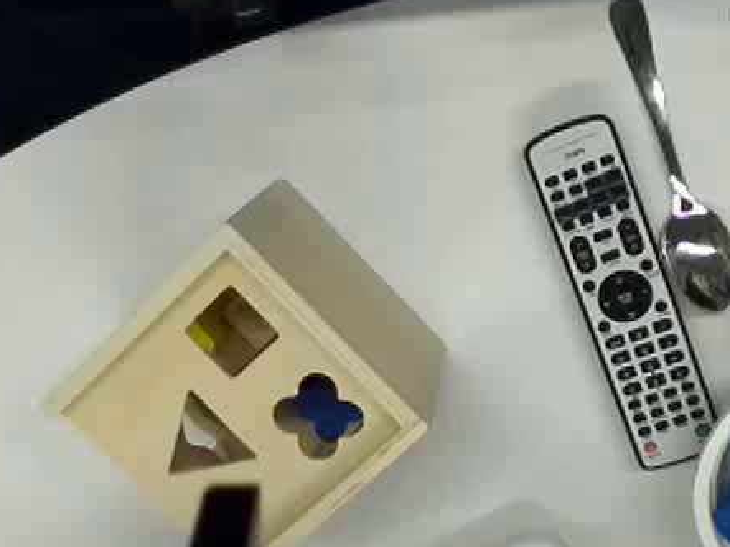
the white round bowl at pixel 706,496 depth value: 27.0 inches
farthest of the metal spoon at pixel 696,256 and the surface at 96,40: the surface at 96,40
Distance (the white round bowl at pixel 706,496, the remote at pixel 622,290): 5.1 inches
